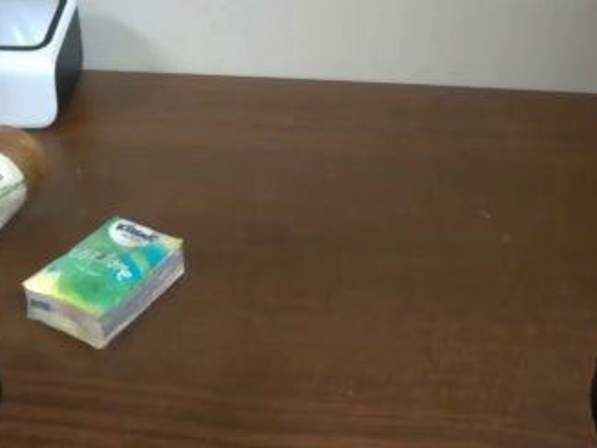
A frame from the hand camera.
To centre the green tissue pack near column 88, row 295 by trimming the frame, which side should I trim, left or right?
Right
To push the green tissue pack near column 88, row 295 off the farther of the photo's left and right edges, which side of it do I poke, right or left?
Left
